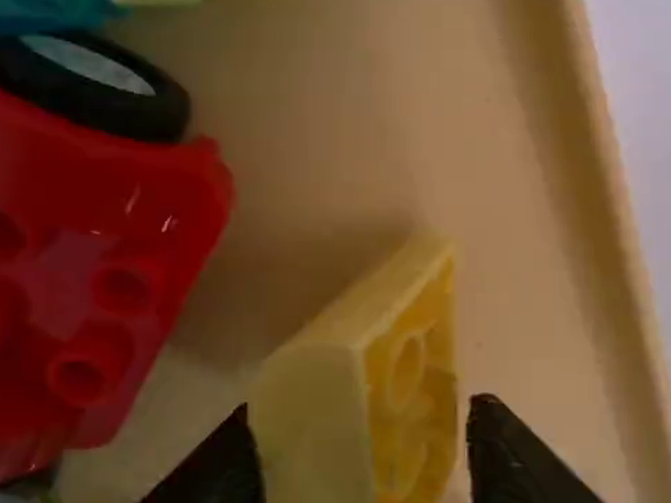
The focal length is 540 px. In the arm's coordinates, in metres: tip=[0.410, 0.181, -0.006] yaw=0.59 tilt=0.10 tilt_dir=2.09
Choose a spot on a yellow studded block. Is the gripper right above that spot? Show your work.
Yellow studded block: at (352, 402)
Going straight down, the gripper lands at: (369, 427)
Offset right in the image ≈ -0.002 m
Offset up in the image ≈ 0.023 m
Image right, in the arm's axes = (cos(yaw), sin(yaw)) = (cos(0.59), sin(0.59)) = (0.831, 0.556)
Image up, in the arm's axes = (-sin(yaw), cos(yaw)) = (-0.556, 0.831)
Move = offset right × image right + offset up × image up = -0.002 × (0.831, 0.556) + 0.023 × (-0.556, 0.831) = (-0.014, 0.018) m
New position = tip + move = (0.410, 0.181) + (-0.014, 0.018) = (0.396, 0.199) m
Length of the move = √((-0.014)² + 0.018²) = 0.023 m
Lined up (within 0.02 m)? 0.023 ≥ 0.02, so no
